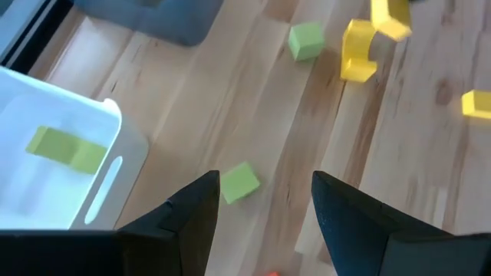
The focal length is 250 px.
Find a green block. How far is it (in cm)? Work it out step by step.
Location: (239, 182)
Edge pixels: (231, 168), (245, 196)
Apparent size = √((245 - 231)² + (196 - 168)²) = 31 px
Actual size ≈ 3.1 cm
Depth = focal length × actual size / apparent size = 250 × 3.1 / 31 = 25.0 cm
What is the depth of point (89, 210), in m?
0.21
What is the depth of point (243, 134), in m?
0.28
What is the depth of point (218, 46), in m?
0.31
